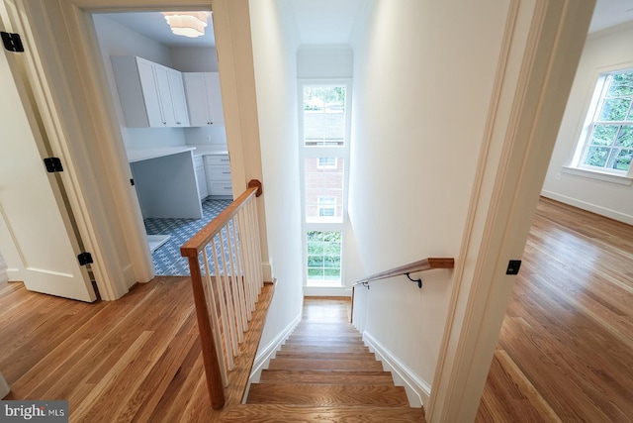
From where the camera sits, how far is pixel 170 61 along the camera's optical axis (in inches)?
174

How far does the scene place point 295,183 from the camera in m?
3.74

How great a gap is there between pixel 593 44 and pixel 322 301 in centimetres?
650

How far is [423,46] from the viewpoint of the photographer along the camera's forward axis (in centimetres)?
132

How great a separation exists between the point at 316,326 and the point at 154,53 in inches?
201

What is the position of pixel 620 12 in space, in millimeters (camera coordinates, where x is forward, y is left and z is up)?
(3096, -3886, 2540)

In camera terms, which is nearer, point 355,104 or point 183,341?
point 183,341

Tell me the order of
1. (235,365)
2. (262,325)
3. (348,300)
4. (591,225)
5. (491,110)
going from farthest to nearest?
(348,300) > (591,225) > (262,325) > (235,365) > (491,110)

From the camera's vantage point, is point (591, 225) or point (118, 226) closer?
point (118, 226)

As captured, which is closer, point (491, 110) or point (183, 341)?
point (491, 110)

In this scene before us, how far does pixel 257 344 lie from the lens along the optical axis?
4.98 feet

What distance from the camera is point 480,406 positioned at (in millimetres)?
1300

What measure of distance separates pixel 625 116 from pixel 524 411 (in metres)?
4.85

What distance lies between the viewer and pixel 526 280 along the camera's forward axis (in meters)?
2.27

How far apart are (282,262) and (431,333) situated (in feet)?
5.34

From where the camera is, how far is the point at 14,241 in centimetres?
188

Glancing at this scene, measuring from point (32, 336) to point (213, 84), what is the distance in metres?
4.02

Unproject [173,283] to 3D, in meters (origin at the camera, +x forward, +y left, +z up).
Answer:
(2.16, 1.28, -0.64)

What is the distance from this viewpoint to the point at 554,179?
4.53m

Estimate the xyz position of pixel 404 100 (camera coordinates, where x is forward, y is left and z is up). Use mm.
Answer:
(1640, -592, 750)

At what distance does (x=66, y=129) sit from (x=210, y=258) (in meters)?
1.73

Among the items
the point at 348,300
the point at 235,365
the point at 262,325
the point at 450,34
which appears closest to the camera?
the point at 450,34

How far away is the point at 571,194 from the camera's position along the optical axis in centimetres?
425
